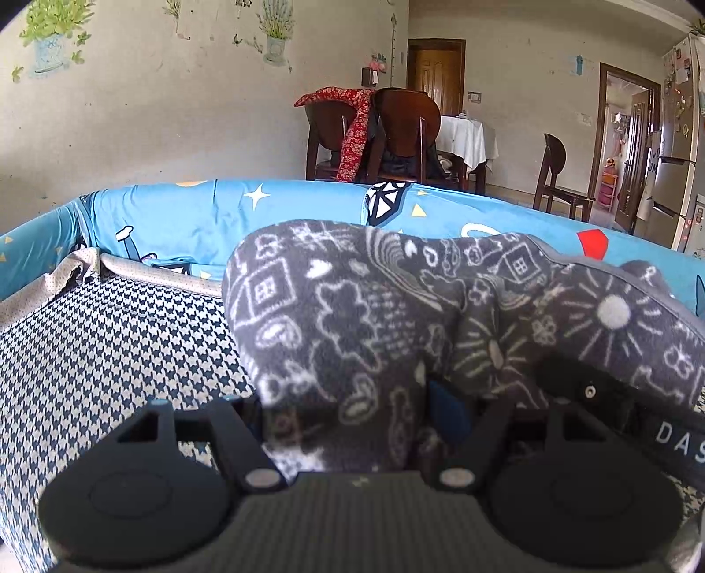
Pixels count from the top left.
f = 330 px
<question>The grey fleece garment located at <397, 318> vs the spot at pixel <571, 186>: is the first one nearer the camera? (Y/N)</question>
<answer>Y.</answer>
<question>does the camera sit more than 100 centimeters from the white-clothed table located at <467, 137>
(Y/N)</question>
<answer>Y.</answer>
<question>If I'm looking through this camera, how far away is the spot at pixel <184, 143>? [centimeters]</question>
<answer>118.2 centimeters.</answer>
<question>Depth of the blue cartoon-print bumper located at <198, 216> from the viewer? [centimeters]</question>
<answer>51.5 centimeters.</answer>
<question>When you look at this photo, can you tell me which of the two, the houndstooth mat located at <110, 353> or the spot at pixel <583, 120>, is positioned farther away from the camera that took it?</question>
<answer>The spot at pixel <583, 120>.</answer>
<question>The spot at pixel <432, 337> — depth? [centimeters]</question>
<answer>14.3 centimeters.</answer>
